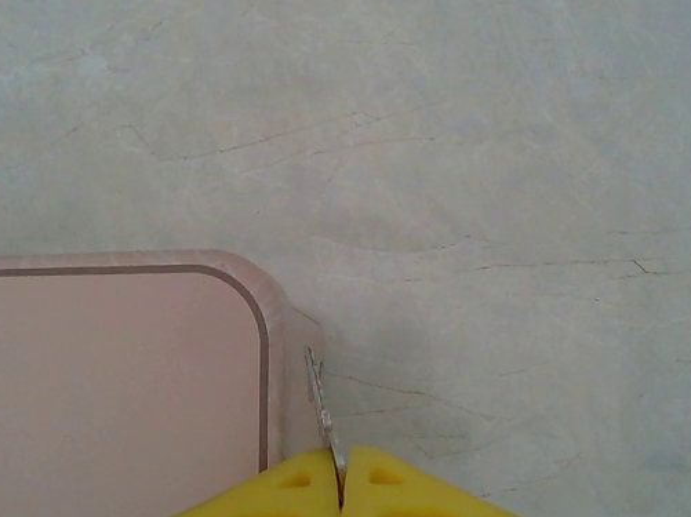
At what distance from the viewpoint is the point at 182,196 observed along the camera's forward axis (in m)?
0.19

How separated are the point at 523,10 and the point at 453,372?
12.9 cm

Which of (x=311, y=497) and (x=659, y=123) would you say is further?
(x=659, y=123)

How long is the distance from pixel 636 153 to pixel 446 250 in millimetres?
71

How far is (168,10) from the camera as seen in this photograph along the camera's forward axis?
205 mm

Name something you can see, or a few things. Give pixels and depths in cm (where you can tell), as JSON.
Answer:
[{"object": "key", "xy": [324, 407]}, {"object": "tin", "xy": [76, 386]}, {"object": "worktop", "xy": [475, 126], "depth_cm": 18.8}]

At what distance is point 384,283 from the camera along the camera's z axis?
181mm

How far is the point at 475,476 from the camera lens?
0.17 m

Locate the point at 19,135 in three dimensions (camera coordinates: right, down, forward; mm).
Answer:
(-122, -46, 200)

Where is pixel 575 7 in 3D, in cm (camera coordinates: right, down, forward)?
(8.0, -8.8, 19.3)

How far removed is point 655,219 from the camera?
7.01 inches

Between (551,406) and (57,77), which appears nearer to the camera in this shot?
(551,406)

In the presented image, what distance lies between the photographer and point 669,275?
174mm

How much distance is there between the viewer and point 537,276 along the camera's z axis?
0.582 ft

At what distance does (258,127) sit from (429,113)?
0.06m

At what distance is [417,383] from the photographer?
0.17 meters

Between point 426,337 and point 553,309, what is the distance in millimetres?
42
